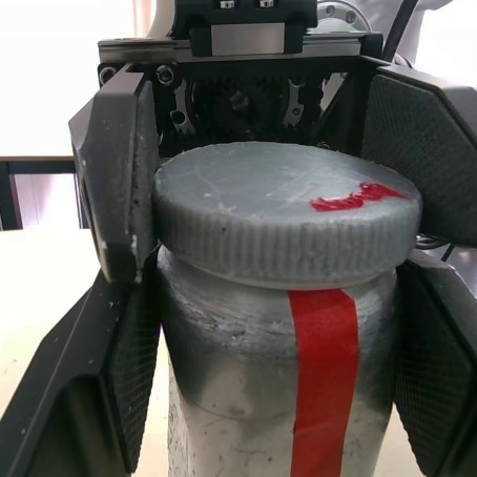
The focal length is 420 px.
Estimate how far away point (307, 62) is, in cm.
10.9
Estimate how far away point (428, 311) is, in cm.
7.0
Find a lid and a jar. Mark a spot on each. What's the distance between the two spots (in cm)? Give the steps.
Lid: at (283, 210), depth ~ 6.1 cm
Jar: at (290, 393), depth ~ 6.7 cm
Gap across the image ~ 3.0 cm
Depth gap = 6.7 - 6.1 = 0.6 cm
Distance = sqrt(gap across the image**2 + depth gap**2) = sqrt(3.0**2 + 0.6**2) = 3.1 cm
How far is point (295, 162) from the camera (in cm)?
8.5
